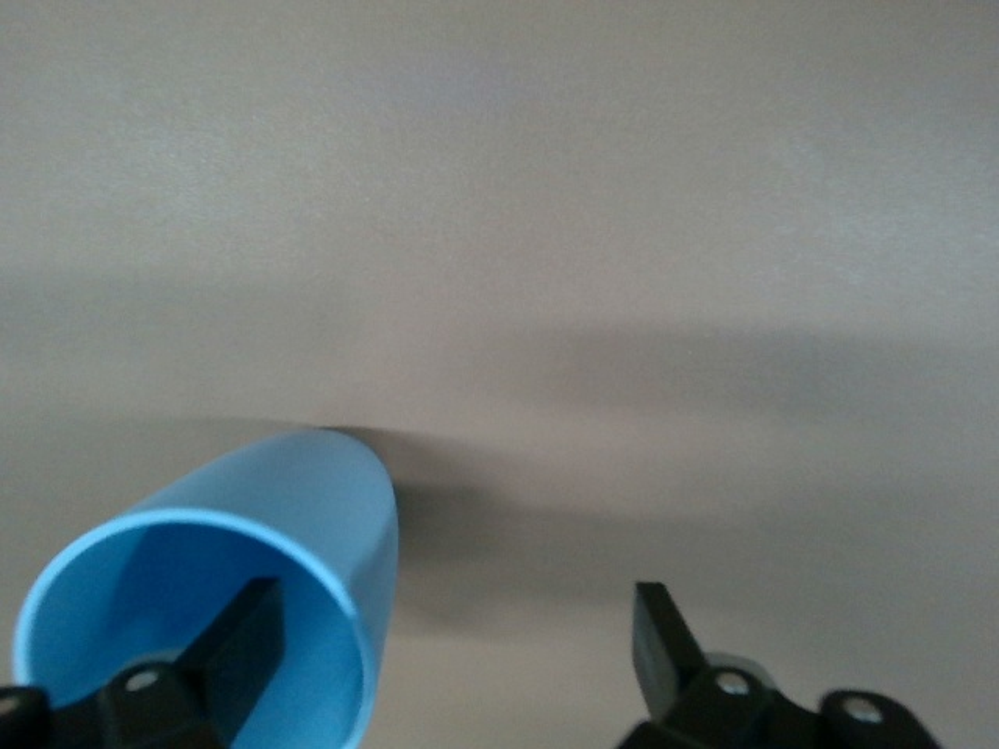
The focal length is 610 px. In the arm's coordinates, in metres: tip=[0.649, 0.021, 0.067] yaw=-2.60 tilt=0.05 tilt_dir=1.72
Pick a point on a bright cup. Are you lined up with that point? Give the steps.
Bright cup: pixel (297, 507)
Where the gripper would land: (477, 498)
Gap right in the image ≈ -0.038 m
Gap up in the image ≈ 0.032 m
Image right, in the arm's axes = (cos(yaw), sin(yaw)) = (cos(-2.60), sin(-2.60)) = (-0.857, -0.516)
Image up, in the arm's axes = (-sin(yaw), cos(yaw)) = (0.516, -0.857)
Move = gap right × image right + gap up × image up = -0.038 × (-0.857, -0.516) + 0.032 × (0.516, -0.857) = (0.049, -0.008) m
Target = tip + move = (0.649, 0.021) + (0.049, -0.008) = (0.698, 0.013) m
Distance to move = √(0.049² + (-0.008)²) = 0.050 m
Lined up (within 0.02 m)? 0.050 ≥ 0.02, so no
